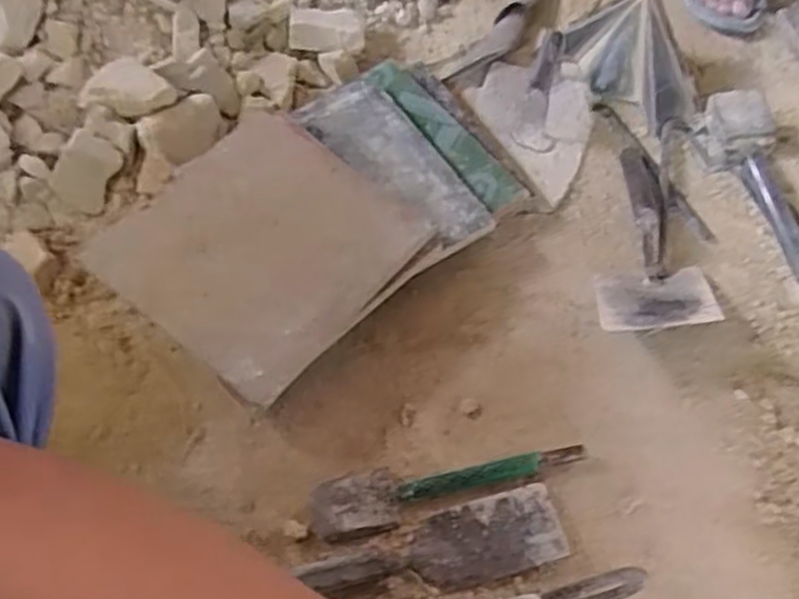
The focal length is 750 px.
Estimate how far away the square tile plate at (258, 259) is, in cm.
73.4
